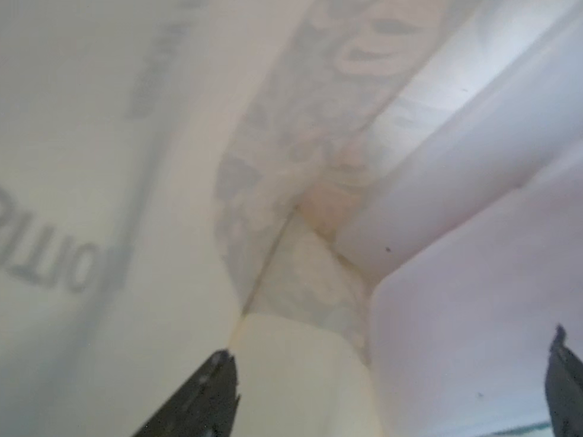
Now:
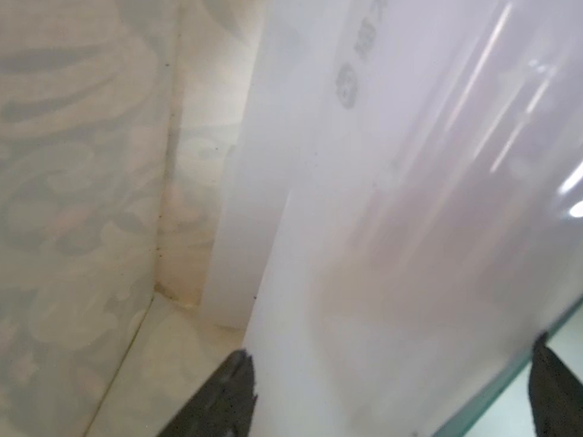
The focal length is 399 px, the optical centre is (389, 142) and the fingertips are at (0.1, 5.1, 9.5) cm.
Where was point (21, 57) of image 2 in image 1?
[385, 22]
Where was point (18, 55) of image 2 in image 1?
[385, 20]
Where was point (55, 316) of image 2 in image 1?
[256, 200]
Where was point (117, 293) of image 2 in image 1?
[281, 199]
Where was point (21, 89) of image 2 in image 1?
[368, 41]
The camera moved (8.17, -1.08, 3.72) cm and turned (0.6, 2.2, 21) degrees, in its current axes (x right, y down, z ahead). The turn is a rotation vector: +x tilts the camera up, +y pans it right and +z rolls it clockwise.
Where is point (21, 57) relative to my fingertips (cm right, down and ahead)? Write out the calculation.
Same point in image 1: (385, 22)
Lens distortion: small
Without the rotation = (385, 22) rotated by (-0.6, -2.2, -21) degrees = (328, 38)
Parallax in x = 328 - 21 = 307 px
Pixels from centre = 328 - 389 = -61 px
Depth = (focal length * move right - pixels from centre * move ahead) / parallax = (399 * 8.17 - (-61) * 3.72) / 307 = (3259.83 - (-226.92)) / 307 = 3486.75 / 307 = 11.4 cm
Right of the camera ≈ -10.6 cm
Down from the camera ≈ -2.3 cm
From the fingertips = (right, down, depth) - fingertips = (-10.6, -2.3, 11.4) - (0.1, 5.1, 9.5) = (-10.7, -7.4, 1.9) cm
Between the fingers? no
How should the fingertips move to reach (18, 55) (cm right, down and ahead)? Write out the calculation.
Same point in image 1: (385, 20)
Lens distortion: small
Without the rotation = (385, 20) rotated by (-0.6, -2.2, -21) degrees = (327, 36)
Parallax in x = 327 - 18 = 309 px
Pixels from centre = 327 - 389 = -62 px
Depth = (focal length * move right - pixels from centre * move ahead) / parallax = (399 * 8.17 - (-62) * 3.72) / 309 = (3259.83 - (-230.64)) / 309 = 3490.47 / 309 = 11.3 cm
Right of the camera ≈ -10.6 cm
Down from the camera ≈ -2.3 cm
From the fingertips = (right, down, depth) - fingertips = (-10.6, -2.3, 11.3) - (0.1, 5.1, 9.5) = (-10.7, -7.4, 1.8) cm
Between the fingers? no
